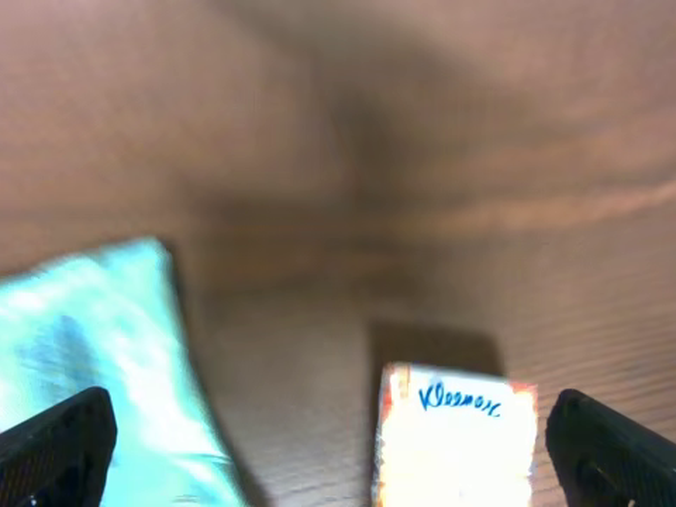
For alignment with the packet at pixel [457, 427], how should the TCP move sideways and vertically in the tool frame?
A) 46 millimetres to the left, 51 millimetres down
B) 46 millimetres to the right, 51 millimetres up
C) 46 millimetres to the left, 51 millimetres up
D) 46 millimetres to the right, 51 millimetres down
D)
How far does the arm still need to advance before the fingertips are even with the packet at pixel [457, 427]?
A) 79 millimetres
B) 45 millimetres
B)
